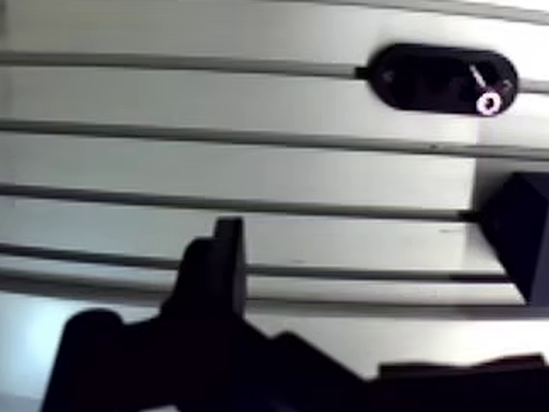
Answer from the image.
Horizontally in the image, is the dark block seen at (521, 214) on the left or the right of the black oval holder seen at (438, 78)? right
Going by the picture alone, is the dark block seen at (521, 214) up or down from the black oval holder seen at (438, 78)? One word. down
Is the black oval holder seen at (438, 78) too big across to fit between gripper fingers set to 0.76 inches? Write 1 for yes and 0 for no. 1
